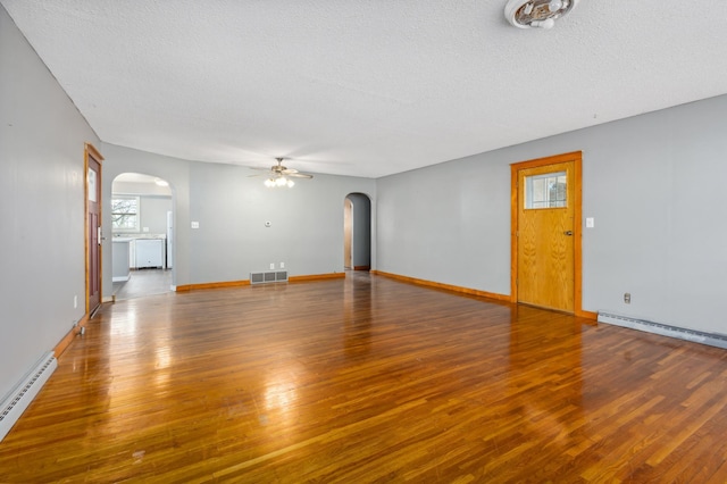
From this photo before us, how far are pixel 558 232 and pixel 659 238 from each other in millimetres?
1132

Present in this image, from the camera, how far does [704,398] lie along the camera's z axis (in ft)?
7.58

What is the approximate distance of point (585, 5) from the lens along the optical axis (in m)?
2.01

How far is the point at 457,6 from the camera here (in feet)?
6.63

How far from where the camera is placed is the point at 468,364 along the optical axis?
9.50 feet

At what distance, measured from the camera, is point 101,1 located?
6.49ft

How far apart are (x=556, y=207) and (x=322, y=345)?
12.2ft

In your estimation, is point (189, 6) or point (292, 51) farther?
point (292, 51)

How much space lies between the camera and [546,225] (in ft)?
16.2

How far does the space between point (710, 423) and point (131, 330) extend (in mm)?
4910

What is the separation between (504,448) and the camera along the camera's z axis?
1769 mm

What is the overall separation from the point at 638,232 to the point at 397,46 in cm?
352

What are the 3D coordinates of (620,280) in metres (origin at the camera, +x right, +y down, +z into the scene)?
(3.06, 0.45, 4.14)

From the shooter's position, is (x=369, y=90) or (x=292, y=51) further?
(x=369, y=90)

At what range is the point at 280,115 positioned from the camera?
389 cm

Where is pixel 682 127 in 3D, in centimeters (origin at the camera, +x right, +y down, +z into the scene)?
(332, -119, 363)

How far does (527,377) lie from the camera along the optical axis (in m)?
2.62

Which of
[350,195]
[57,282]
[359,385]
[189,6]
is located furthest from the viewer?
[350,195]

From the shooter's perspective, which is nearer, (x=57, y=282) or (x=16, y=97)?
(x=16, y=97)

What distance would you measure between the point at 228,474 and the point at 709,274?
4.53 meters

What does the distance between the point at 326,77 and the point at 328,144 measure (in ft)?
7.67

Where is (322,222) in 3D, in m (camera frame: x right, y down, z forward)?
(-0.95, -0.46, 8.00)

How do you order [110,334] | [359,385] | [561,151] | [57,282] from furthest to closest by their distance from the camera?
1. [561,151]
2. [110,334]
3. [57,282]
4. [359,385]
